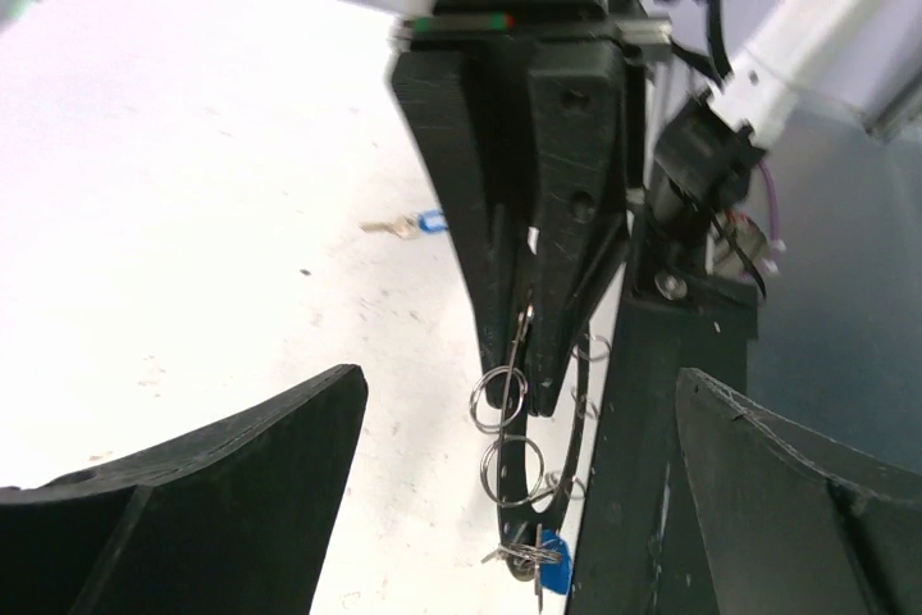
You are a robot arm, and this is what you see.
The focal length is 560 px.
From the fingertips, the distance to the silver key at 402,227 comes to 42 cm.
